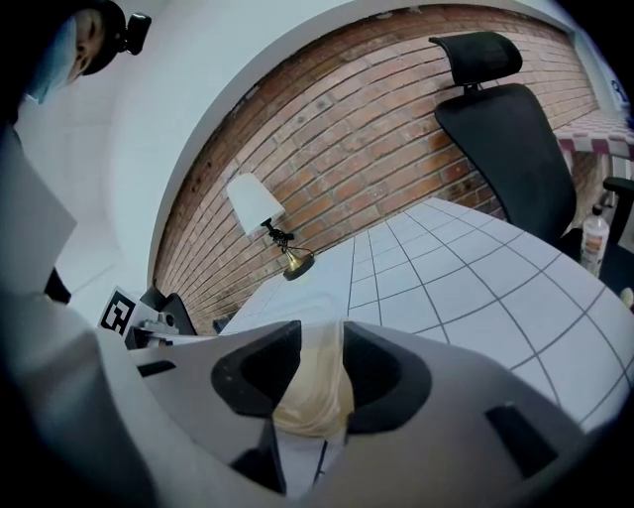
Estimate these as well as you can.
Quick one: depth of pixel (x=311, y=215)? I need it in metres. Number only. 0.561
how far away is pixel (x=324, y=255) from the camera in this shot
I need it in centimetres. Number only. 54.6
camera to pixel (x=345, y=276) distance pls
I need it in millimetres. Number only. 332
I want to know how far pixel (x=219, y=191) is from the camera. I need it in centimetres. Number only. 60.8
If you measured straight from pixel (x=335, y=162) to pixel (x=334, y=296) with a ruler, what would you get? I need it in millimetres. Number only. 425
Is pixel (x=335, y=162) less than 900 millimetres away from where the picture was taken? Yes.
